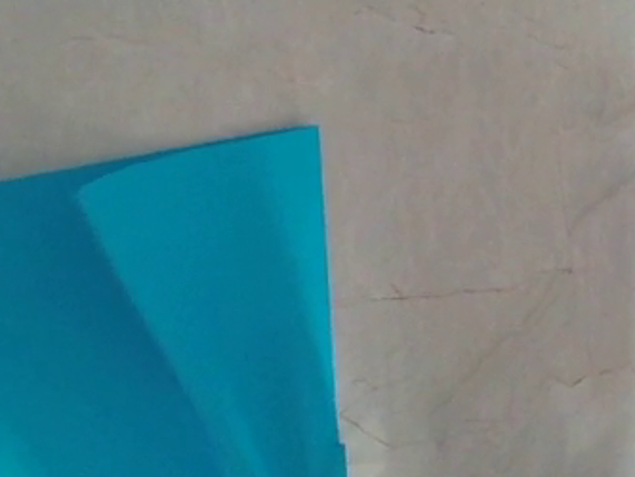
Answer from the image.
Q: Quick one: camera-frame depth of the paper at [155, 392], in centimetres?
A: about 18.1cm
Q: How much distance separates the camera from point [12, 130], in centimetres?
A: about 15.1cm
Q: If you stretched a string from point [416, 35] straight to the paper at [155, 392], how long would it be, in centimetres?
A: about 12.1cm
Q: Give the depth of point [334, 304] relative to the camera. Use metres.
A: about 0.214m
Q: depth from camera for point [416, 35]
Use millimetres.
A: about 215mm
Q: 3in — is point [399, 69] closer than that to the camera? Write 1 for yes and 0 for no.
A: 0
